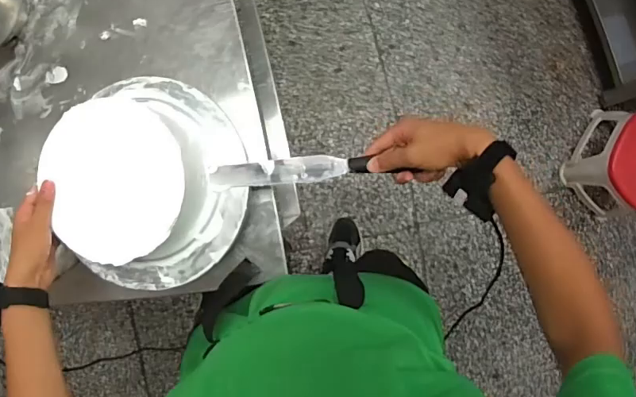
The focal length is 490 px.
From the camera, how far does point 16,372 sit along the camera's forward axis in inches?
16.58

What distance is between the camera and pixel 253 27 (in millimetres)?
1259

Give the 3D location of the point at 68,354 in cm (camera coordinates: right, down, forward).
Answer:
(-83.0, 56.7, 147.5)

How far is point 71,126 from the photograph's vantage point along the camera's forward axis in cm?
52.2

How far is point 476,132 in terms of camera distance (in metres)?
0.511

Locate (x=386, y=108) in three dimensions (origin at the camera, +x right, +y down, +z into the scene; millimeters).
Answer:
(212, -260, 1436)

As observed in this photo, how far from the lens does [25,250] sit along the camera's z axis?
0.498 metres

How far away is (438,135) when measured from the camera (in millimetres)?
525

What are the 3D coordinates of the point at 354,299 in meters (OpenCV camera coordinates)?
(0.043, 0.109, 0.524)

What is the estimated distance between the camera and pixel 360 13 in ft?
4.699

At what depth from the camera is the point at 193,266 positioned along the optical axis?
2.043ft

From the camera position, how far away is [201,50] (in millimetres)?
725
